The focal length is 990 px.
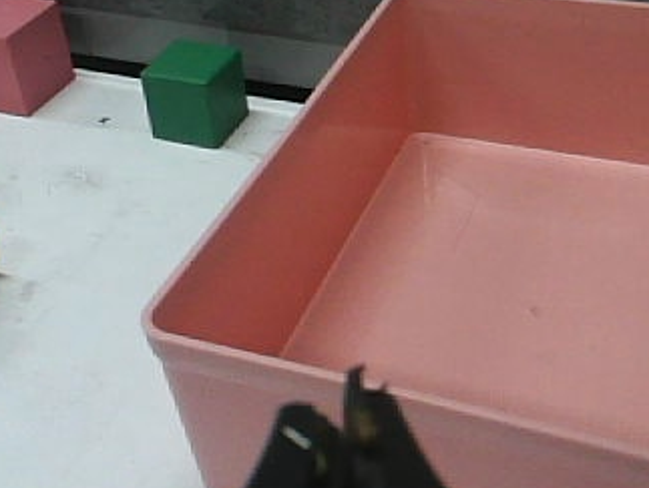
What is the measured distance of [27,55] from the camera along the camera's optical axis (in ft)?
2.182

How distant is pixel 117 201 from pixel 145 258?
2.33 inches

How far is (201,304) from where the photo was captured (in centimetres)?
40.0

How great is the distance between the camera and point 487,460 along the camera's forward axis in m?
0.332

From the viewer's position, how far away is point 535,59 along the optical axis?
571mm

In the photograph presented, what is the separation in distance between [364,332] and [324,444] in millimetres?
393

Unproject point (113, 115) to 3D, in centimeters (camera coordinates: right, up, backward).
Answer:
(-14.4, 8.8, -67.4)

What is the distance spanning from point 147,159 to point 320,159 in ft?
0.586

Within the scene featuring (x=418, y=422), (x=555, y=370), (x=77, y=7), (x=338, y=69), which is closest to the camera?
(x=418, y=422)

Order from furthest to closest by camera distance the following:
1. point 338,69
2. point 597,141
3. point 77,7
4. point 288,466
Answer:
point 77,7 > point 597,141 > point 338,69 > point 288,466

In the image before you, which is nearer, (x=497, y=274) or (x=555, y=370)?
(x=555, y=370)

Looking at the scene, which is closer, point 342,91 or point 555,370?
point 555,370

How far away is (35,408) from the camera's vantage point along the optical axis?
47.2cm

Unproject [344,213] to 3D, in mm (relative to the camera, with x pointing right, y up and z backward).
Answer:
(11, 16, -538)

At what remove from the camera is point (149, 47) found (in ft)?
2.276

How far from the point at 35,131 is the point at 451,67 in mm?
282

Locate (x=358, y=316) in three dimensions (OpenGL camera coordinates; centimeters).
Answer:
(1.7, -3.6, -50.0)

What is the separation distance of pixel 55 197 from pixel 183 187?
0.079 metres

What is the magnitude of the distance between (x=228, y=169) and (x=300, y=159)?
155mm

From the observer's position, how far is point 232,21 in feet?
2.139

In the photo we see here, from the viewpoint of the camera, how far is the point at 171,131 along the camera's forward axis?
0.639m

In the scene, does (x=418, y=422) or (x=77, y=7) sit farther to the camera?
(x=77, y=7)

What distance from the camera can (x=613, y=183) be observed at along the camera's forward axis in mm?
576
